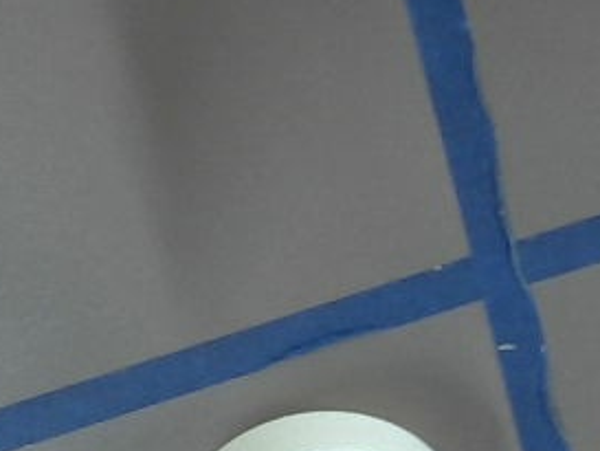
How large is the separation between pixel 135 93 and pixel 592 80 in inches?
3.46

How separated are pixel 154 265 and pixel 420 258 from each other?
53 millimetres

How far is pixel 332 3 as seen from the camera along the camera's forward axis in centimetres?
18.8

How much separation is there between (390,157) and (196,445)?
0.239ft

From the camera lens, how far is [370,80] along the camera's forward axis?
0.637 ft

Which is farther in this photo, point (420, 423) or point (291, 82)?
point (420, 423)

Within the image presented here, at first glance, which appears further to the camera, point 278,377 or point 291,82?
point 278,377

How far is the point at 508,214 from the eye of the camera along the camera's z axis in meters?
0.208

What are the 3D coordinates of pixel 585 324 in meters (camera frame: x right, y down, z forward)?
(0.059, 0.020, 0.220)

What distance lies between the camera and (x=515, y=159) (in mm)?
204

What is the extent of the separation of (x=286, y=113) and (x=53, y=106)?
44mm

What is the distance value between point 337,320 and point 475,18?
66mm

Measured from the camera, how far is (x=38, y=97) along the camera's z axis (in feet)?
0.609

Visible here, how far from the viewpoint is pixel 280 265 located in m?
0.205

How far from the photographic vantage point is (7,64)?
0.183 metres

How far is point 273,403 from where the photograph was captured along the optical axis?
0.707 ft

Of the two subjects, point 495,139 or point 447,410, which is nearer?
point 495,139

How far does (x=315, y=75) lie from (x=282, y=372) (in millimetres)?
62

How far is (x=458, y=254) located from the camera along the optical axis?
21.0 centimetres

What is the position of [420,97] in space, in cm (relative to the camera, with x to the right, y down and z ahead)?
(2.3, -2.4, 19.7)

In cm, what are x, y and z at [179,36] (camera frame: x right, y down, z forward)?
(-2.2, -3.5, 18.6)
